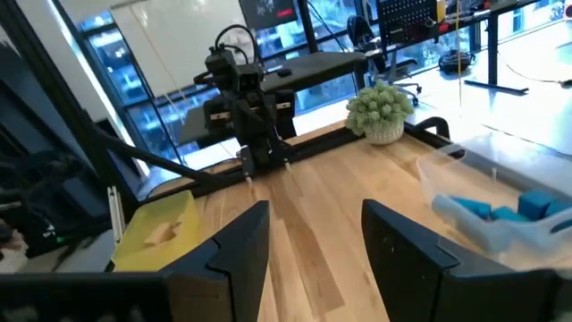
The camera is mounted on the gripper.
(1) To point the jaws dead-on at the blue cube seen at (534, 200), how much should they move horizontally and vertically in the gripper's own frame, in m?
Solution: 0.313 m to the right; 0.127 m down
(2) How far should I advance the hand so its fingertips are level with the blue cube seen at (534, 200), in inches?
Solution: 9.6 in
